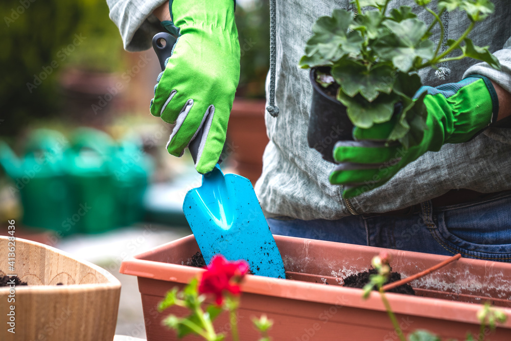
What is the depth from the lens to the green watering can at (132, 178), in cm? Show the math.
Opposite edges: (129, 141), (129, 225)
Real size across the view: about 28.5 cm
Size in the image = 225 - 141 = 84 px
Focal length: about 1330 px
Distance = focal length * real size / size in the image = 1330 * 28.5 / 84 = 451.2 cm
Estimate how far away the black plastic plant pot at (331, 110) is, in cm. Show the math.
Opposite edges: (329, 68), (326, 160)
Real size across the view: about 9.6 cm
Size in the image = sqrt((329 - 326)^2 + (160 - 68)^2) = 92 px
Distance = focal length * real size / size in the image = 1330 * 9.6 / 92 = 138.8 cm
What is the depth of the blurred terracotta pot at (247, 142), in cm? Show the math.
Opposite edges: (259, 100), (252, 184)
Real size across the view: about 21.0 cm
Size in the image = sqrt((259 - 252)^2 + (184 - 100)^2) = 84 px
Distance = focal length * real size / size in the image = 1330 * 21.0 / 84 = 332.5 cm
